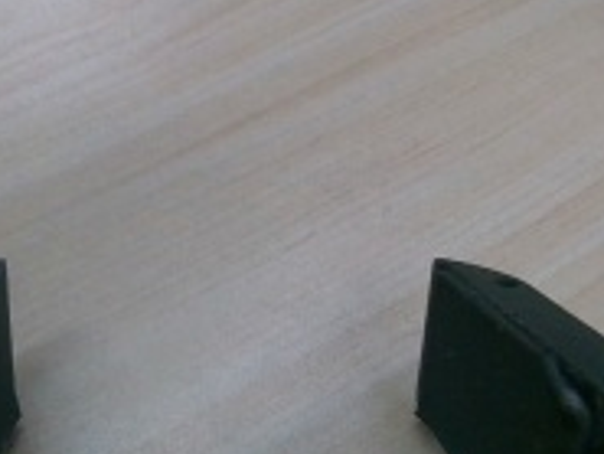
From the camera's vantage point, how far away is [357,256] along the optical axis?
0.137m

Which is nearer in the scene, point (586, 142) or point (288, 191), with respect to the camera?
point (288, 191)

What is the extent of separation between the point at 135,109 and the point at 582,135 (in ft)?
0.309

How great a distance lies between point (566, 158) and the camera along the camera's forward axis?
0.161 meters

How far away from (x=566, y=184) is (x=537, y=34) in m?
0.044

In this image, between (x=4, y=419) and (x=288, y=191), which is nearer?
(x=4, y=419)

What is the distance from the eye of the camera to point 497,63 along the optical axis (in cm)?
17.3

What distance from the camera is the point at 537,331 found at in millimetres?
83

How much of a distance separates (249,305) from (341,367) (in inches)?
0.74

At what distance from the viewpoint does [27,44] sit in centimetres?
15.2

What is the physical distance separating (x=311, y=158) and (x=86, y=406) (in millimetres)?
68

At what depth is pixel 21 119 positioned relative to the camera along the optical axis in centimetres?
13.9

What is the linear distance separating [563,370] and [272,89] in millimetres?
97

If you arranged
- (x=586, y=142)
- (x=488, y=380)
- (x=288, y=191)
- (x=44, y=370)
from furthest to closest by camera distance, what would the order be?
(x=586, y=142) → (x=288, y=191) → (x=44, y=370) → (x=488, y=380)

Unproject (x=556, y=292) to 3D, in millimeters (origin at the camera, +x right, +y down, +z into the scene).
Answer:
(45, 12, 142)

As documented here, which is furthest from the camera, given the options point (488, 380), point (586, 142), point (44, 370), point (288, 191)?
point (586, 142)

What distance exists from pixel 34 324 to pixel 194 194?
0.040 m

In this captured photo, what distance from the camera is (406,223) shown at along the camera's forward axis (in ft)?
0.470

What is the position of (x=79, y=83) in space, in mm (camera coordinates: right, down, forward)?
(-48, -31, 148)

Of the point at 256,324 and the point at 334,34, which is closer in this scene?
the point at 256,324

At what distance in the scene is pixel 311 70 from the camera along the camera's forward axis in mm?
162

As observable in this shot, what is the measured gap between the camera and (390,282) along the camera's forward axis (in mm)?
135

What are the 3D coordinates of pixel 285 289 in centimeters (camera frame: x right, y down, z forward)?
(-0.3, 1.1, 13.0)
